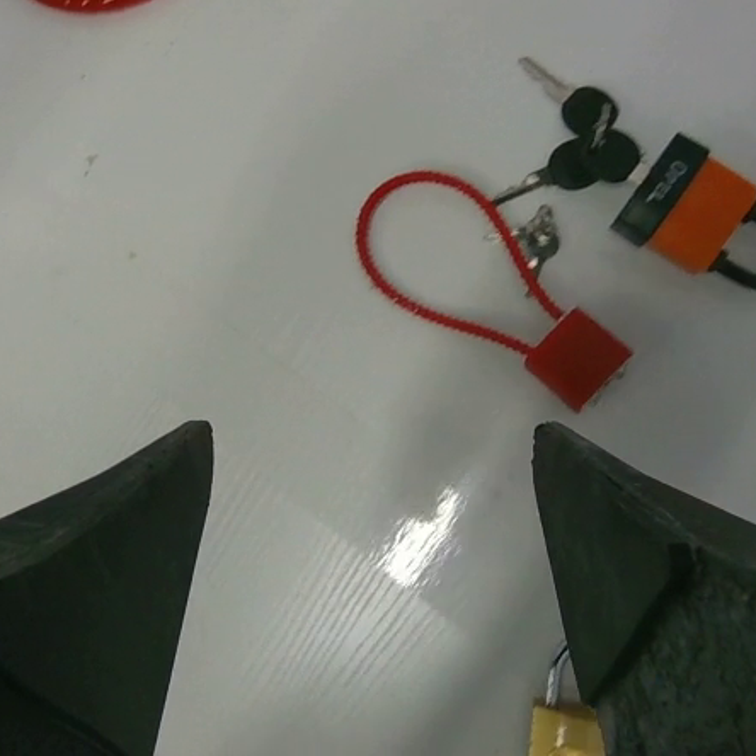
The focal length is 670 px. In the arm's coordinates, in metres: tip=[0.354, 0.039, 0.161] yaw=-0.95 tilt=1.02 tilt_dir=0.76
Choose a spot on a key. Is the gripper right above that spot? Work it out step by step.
Key: at (591, 113)
Where the gripper would land: (450, 441)
Gap right in the image ≈ 0.067 m
Gap up in the image ≈ 0.145 m
Image right, in the arm's axes = (cos(yaw), sin(yaw)) = (cos(-0.95), sin(-0.95)) = (0.582, -0.813)
Image up, in the arm's axes = (-sin(yaw), cos(yaw)) = (0.813, 0.582)
Move = gap right × image right + gap up × image up = 0.067 × (0.582, -0.813) + 0.145 × (0.813, 0.582) = (0.157, 0.030) m
Target = tip + move = (0.354, 0.039) + (0.157, 0.030) = (0.511, 0.069) m
Distance to move = √(0.157² + 0.030²) = 0.160 m
Lined up (within 0.02 m)? 0.160 ≥ 0.02, so no
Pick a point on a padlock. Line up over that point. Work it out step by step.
Padlock: at (688, 206)
Where the gripper would land: (450, 441)
Gap right in the image ≈ 0.100 m
Gap up in the image ≈ 0.094 m
Image right, in the arm's axes = (cos(yaw), sin(yaw)) = (cos(-0.95), sin(-0.95)) = (0.582, -0.813)
Image up, in the arm's axes = (-sin(yaw), cos(yaw)) = (0.813, 0.582)
Move = gap right × image right + gap up × image up = 0.100 × (0.582, -0.813) + 0.094 × (0.813, 0.582) = (0.135, -0.027) m
Target = tip + move = (0.354, 0.039) + (0.135, -0.027) = (0.489, 0.012) m
Distance to move = √(0.135² + (-0.027)²) = 0.138 m
Already lined up (within 0.02 m)? 0.138 ≥ 0.02, so no
